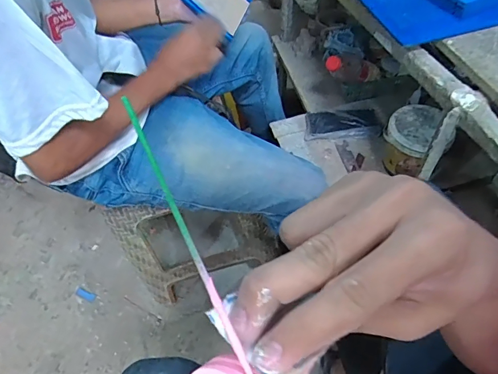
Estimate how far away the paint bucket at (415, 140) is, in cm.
87.8
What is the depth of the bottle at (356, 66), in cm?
97.3
